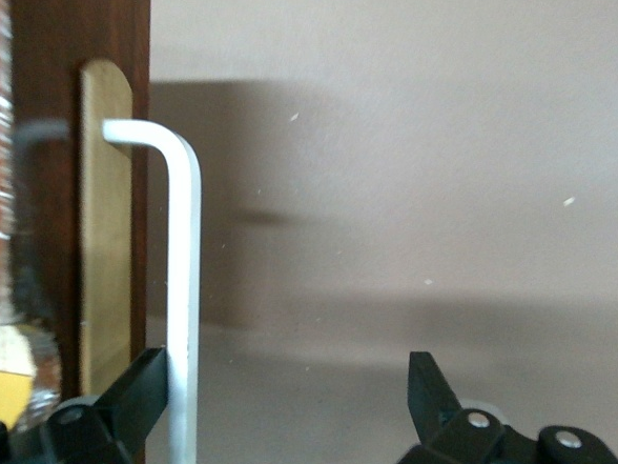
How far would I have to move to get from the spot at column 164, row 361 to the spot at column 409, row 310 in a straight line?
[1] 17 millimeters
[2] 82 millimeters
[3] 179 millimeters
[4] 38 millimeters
[3]
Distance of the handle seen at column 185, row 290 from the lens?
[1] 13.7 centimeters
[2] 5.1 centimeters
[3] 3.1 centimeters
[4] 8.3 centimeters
[1]
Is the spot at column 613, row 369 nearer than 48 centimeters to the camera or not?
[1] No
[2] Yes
[2]
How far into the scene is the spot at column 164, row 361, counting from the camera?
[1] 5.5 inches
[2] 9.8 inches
[1]
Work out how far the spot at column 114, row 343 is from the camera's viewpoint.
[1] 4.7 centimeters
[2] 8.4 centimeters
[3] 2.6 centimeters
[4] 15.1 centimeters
[4]
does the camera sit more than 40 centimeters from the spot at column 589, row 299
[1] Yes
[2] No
[2]
